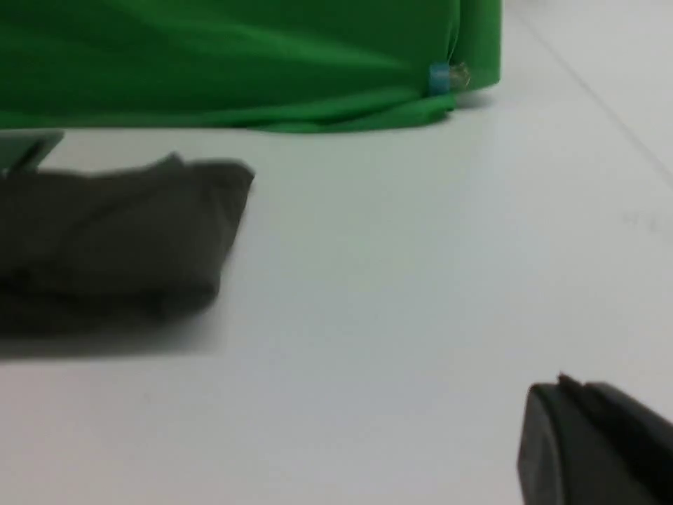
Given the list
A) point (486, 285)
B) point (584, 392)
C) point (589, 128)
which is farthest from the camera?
point (589, 128)

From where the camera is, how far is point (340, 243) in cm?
49.0

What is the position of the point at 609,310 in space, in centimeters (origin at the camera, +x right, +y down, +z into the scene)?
(18.0, 3.8, 41.9)

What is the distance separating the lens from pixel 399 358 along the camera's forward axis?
0.382 metres

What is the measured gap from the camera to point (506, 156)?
2.010 ft

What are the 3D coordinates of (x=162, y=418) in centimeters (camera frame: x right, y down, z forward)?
(-9.4, 9.0, 34.6)

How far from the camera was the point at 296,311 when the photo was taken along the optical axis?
16.60 inches

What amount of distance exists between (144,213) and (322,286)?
5.05 inches

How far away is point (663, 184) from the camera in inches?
21.95

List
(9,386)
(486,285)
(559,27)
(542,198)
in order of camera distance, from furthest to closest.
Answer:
(559,27), (542,198), (486,285), (9,386)

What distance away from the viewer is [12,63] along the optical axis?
64.2cm

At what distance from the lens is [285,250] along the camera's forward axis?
1.585 ft

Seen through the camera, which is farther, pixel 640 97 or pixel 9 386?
pixel 640 97

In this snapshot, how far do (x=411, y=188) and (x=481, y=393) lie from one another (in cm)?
24.7

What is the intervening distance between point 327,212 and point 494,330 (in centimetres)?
18.6

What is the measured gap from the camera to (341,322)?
411 millimetres

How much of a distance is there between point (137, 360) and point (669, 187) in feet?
1.508

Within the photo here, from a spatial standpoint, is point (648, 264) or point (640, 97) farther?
point (640, 97)

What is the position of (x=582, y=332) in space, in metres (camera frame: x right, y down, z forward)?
(0.155, 0.050, 0.400)

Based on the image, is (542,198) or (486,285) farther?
(542,198)

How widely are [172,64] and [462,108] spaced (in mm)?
315

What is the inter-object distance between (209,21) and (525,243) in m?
0.379

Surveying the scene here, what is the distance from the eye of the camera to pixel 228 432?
0.337 metres
